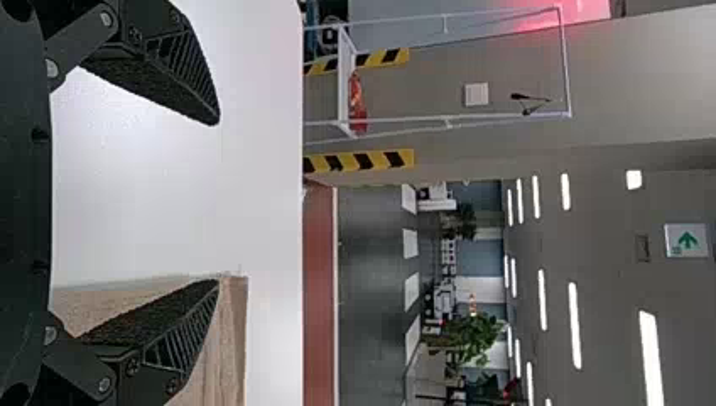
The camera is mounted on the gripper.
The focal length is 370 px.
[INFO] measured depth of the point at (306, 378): 2.51 metres
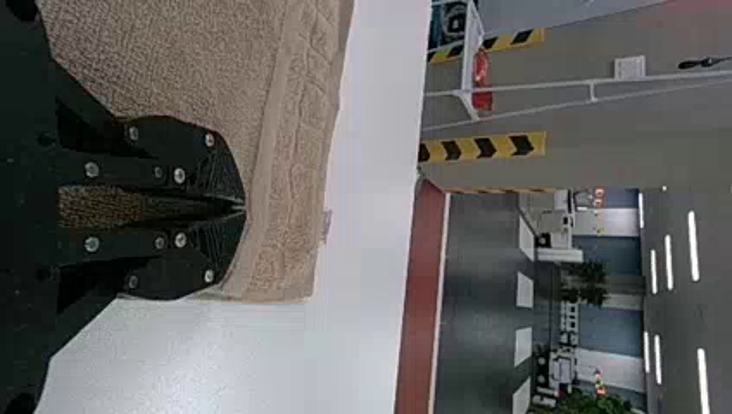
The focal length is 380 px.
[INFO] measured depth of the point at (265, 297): 0.23 metres
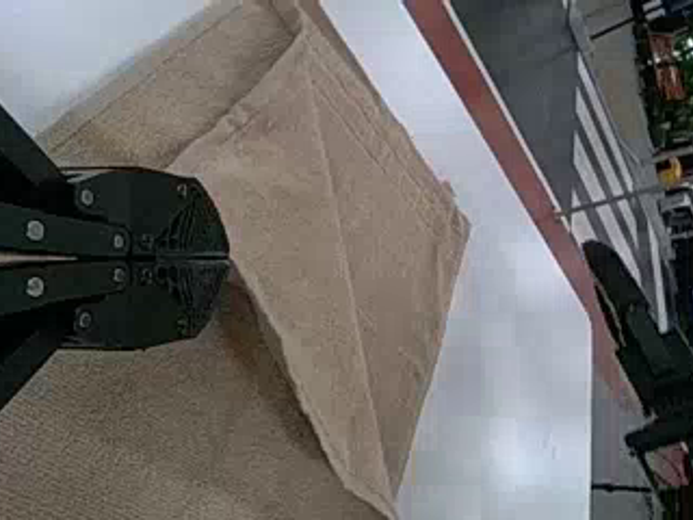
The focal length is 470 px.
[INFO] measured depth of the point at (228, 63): 0.33 metres
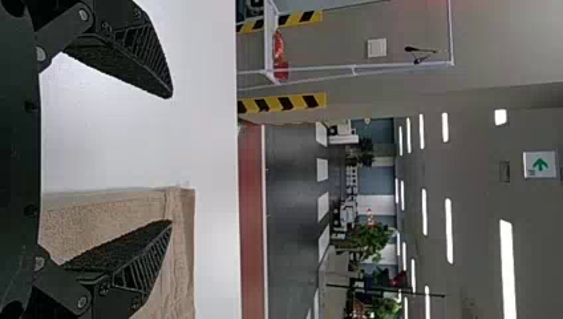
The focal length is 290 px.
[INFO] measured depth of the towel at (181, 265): 0.39 metres
